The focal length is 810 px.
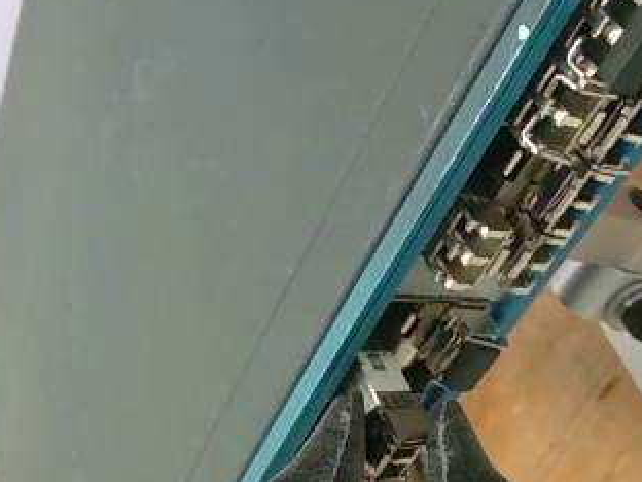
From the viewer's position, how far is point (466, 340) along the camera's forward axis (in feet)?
0.490

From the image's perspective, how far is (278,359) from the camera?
0.543 feet

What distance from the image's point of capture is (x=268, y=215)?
172 millimetres

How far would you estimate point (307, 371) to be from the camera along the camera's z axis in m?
0.156

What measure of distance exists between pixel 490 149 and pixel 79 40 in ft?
0.650

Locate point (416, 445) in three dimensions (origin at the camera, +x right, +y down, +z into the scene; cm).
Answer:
(1.8, 3.7, 14.4)

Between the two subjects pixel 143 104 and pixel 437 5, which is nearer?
pixel 437 5

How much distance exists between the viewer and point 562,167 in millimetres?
130

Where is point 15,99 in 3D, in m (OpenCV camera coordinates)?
(-0.126, -0.058, 0.364)

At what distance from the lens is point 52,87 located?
1.035 feet

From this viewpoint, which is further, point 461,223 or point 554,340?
point 554,340

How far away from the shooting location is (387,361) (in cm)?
15.5

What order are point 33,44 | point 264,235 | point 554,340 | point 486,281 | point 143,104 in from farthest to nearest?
point 554,340
point 33,44
point 143,104
point 264,235
point 486,281

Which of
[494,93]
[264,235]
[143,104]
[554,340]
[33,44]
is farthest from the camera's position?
[554,340]

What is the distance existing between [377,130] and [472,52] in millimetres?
25

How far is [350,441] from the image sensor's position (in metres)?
0.119

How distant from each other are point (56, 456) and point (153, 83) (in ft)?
0.468

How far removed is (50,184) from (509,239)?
223 millimetres

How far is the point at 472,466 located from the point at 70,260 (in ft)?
0.701

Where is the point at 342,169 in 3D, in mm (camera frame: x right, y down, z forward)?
(4, -13, 150)

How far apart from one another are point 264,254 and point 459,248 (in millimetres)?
53

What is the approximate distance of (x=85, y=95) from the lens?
0.924ft

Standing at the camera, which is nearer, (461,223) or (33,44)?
(461,223)
